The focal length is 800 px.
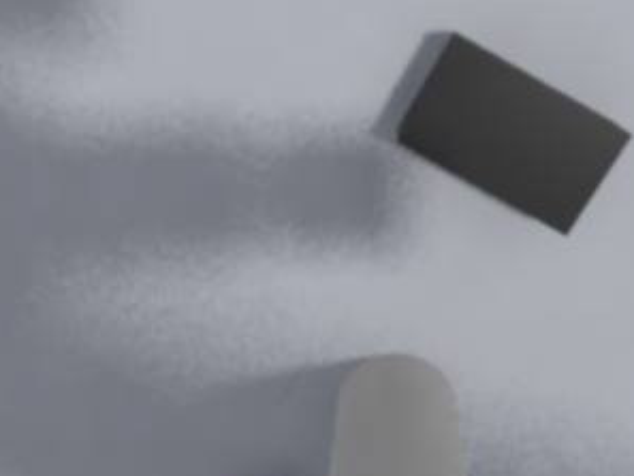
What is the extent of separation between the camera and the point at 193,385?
216 mm

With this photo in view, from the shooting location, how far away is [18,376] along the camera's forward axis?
0.22 m

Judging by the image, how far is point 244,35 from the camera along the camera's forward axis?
0.18 m

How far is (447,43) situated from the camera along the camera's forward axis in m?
0.18

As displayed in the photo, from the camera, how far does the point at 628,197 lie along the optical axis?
18.8 centimetres

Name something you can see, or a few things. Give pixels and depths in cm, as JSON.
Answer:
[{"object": "block", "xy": [511, 135], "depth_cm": 17.2}]

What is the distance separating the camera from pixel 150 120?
19.3 cm

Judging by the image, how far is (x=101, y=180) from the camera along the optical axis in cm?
19.9
